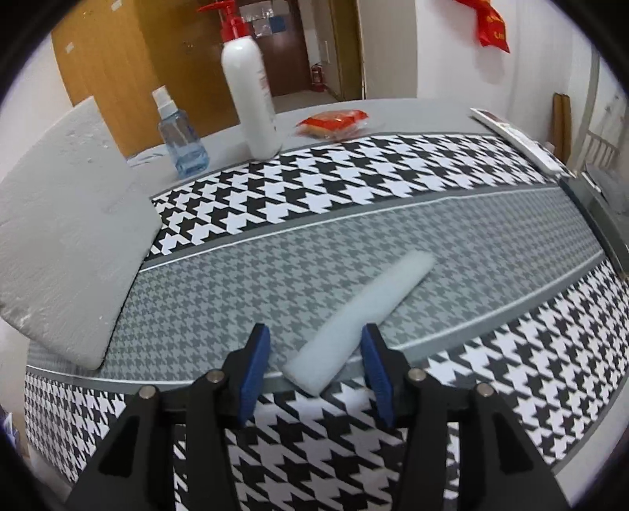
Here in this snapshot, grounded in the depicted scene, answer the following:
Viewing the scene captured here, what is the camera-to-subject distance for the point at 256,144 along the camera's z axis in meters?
0.233

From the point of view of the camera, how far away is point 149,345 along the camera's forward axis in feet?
0.460

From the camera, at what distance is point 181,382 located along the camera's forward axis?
0.123 meters

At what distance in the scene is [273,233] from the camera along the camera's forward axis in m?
0.183

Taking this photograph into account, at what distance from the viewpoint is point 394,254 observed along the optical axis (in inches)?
6.14

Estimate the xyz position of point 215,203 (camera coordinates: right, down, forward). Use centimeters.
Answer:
(-9.9, -6.4, 22.0)

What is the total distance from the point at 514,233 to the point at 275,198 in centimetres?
21.4

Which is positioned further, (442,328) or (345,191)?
(345,191)

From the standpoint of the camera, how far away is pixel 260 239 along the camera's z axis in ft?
0.593

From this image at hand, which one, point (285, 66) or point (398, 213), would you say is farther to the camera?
point (285, 66)

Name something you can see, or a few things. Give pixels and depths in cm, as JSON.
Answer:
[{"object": "foam strip", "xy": [353, 318], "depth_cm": 12.5}]

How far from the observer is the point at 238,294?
0.155 metres

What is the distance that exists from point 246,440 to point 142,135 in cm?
149.6

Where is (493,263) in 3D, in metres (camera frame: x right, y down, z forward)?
(0.129, -0.003, 0.139)

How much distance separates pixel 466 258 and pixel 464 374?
0.265 ft

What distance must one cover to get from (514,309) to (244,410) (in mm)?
164

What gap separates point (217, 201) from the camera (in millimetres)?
222

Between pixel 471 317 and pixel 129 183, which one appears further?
pixel 129 183
